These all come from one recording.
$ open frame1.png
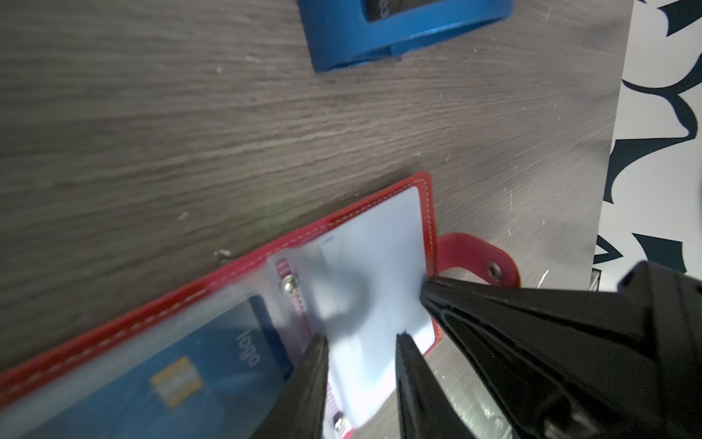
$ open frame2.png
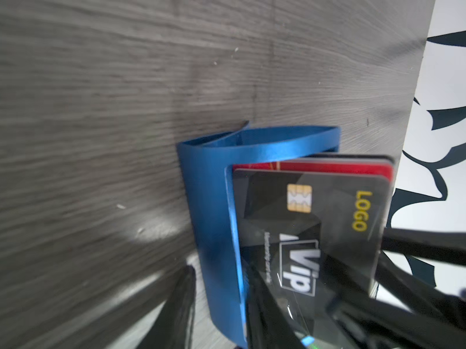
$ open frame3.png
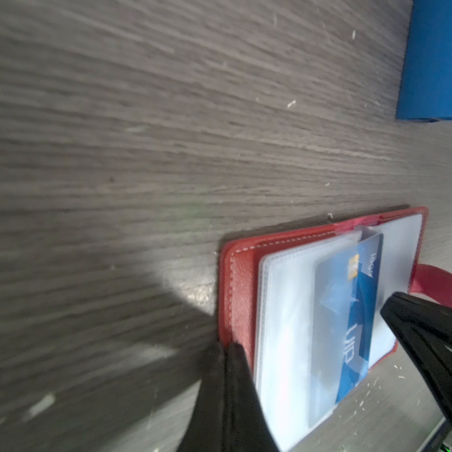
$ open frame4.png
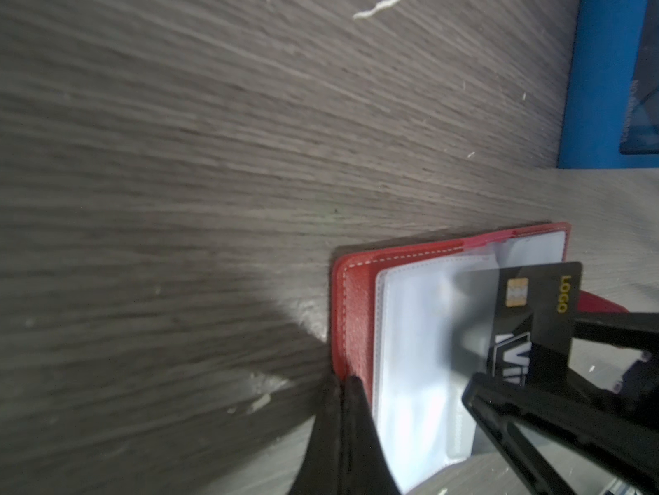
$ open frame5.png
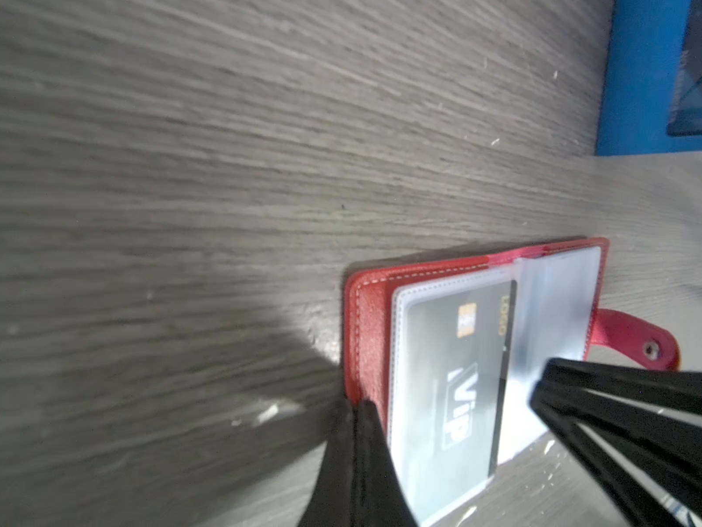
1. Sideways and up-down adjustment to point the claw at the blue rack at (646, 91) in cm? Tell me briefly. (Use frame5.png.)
Move the gripper 12.9 cm right and 9.0 cm up.
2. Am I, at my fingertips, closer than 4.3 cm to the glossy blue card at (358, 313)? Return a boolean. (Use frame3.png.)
False
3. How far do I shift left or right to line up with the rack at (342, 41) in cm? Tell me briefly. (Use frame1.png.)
0.3 cm left to line up with the rack at (342, 41).
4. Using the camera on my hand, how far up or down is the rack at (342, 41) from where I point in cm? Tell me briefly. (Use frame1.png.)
Go 9.7 cm up.
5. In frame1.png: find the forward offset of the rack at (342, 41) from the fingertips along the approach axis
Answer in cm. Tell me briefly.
About 2.5 cm.
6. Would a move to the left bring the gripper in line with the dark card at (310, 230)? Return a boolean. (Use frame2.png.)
False
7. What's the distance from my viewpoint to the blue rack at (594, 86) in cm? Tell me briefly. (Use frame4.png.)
It's about 13.3 cm away.
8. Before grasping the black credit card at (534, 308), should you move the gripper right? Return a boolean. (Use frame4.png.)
True
